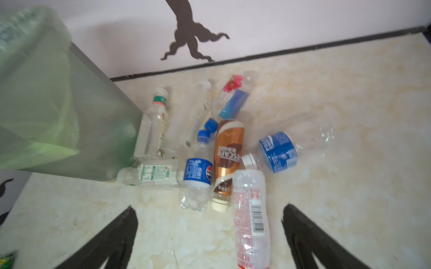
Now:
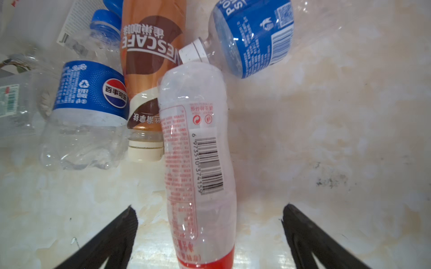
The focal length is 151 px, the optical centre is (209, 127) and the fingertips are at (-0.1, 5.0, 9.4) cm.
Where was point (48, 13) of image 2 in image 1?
[180, 131]
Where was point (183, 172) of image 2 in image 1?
[246, 220]
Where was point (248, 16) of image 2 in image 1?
[275, 152]
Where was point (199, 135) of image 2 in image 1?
[253, 203]
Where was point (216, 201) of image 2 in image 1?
[261, 237]
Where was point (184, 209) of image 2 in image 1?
[246, 237]
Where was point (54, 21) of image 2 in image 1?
[183, 135]
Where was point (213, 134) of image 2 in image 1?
[259, 203]
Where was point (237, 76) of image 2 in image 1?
[270, 171]
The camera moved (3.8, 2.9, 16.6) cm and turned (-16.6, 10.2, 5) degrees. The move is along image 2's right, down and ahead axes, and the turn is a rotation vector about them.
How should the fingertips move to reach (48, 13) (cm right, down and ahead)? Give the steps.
Match in image 1: (180, 131)
Lens distortion: small
Corrected for the turn = (180, 131) rotated by (16.6, -10.2, -5) degrees = (148, 89)
Parallax in x = 148 - 48 = 100 px
Pixels from centre = 148 - 209 = -61 px
Depth = (focal length * move right - pixels from centre * move ahead) / parallax = (151 * 3.8 - (-61) * 16.6) / 100 = (573.8 - (-1012.6)) / 100 = 1586.4 / 100 = 15.9 cm
Right of the camera ~ -17.0 cm
Down from the camera ~ -11.4 cm
From the fingertips = (right, down, depth) - fingertips = (-17.0, -11.4, 15.9) - (-0.1, 5.0, 9.4) = (-16.9, -16.4, 6.5) cm
Between the fingers? no
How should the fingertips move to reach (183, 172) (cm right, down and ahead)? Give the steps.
Match in image 1: (246, 220)
Lens distortion: small
Corrected for the turn = (246, 220) rotated by (16.6, -10.2, -5) degrees = (221, 164)
Parallax in x = 221 - 183 = 38 px
Pixels from centre = 221 - 209 = 12 px
Depth = (focal length * move right - pixels from centre * move ahead) / parallax = (151 * 3.8 - 12 * 16.6) / 38 = (573.8 - 199.2) / 38 = 374.6 / 38 = 9.9 cm
Right of the camera = (x - centre x) * depth / focal length = (183 - 209) * 9.9 / 151 = -1.7 cm
Down from the camera = (y - centre y) * depth / focal length = (172 - 127) * 9.9 / 151 = 3.0 cm
From the fingertips = (right, down, depth) - fingertips = (-1.7, 3.0, 9.9) - (-0.1, 5.0, 9.4) = (-1.6, -2.0, 0.5) cm
Between the fingers? no
